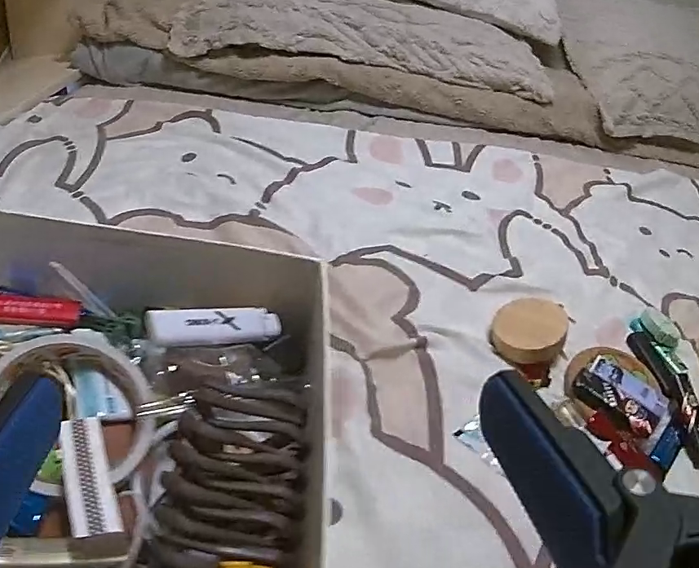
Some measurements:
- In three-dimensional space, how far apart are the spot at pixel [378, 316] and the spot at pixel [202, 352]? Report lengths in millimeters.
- 201 mm
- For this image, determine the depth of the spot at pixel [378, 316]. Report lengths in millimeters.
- 422 mm
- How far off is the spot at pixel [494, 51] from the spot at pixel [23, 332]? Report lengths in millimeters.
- 837 mm
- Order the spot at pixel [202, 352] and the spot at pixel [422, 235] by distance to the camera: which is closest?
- the spot at pixel [202, 352]
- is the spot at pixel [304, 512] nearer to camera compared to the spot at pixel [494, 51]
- yes
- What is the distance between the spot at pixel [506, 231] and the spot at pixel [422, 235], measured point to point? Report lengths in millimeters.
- 104 mm
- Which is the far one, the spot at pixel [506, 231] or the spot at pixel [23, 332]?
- the spot at pixel [506, 231]
